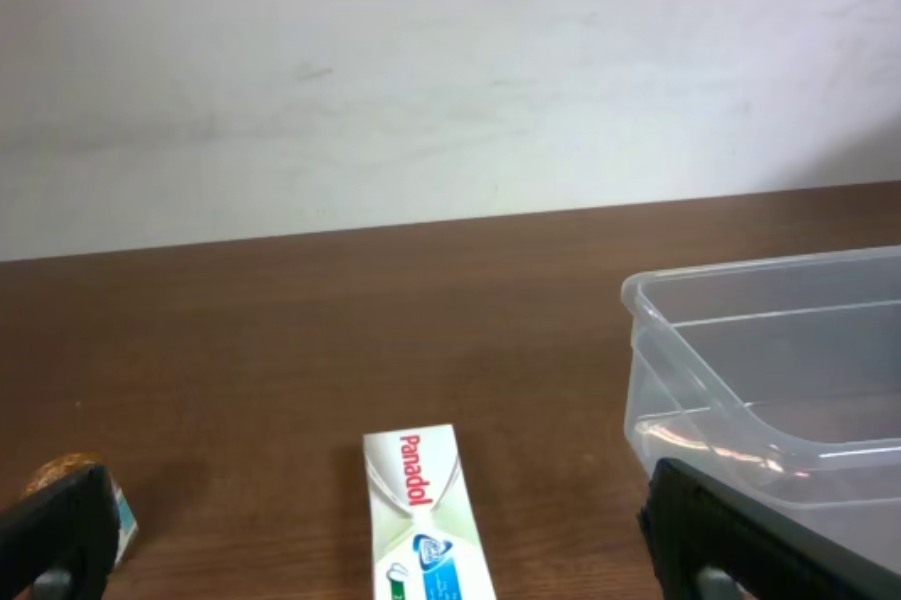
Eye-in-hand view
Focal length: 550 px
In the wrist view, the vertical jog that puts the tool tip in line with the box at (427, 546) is 131mm down.
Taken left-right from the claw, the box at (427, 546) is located 19mm to the right.
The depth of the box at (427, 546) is 239mm.
